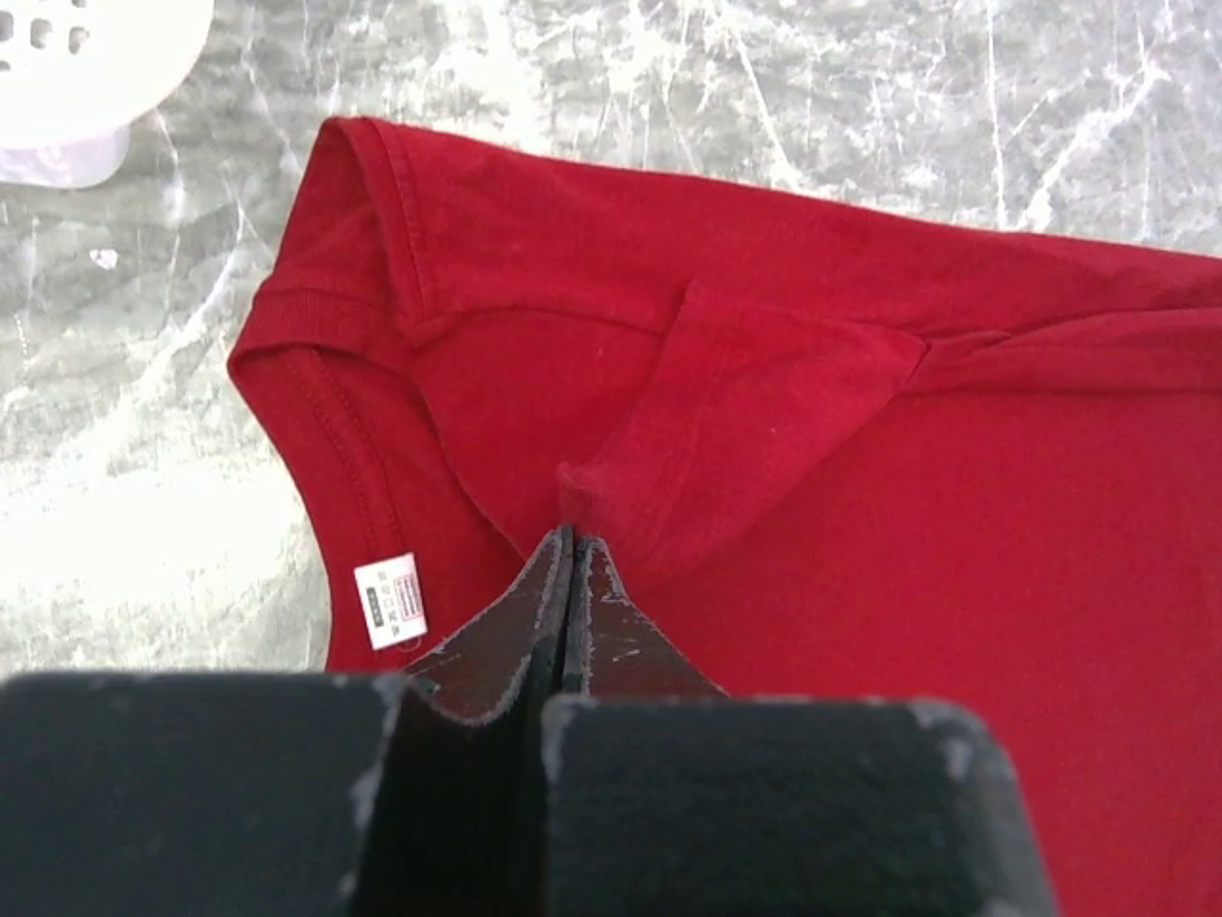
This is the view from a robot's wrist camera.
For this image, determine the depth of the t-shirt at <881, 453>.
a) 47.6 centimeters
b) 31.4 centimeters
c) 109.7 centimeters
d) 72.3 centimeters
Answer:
b
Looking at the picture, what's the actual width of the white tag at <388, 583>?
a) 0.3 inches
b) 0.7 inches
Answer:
b
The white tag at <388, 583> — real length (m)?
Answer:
0.025 meters
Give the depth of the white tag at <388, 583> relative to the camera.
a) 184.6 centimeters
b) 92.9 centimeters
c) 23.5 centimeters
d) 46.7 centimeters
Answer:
c
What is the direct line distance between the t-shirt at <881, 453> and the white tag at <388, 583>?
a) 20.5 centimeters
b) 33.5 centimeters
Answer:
a
